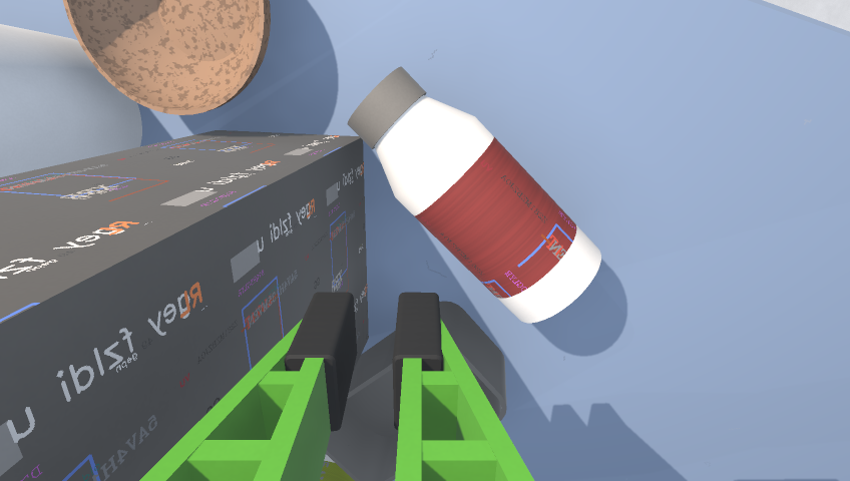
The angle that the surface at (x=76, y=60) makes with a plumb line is 6°.
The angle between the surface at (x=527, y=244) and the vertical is 71°.
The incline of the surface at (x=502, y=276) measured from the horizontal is 23°.
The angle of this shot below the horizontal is 67°.
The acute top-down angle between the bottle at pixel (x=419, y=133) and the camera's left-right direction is 45°.
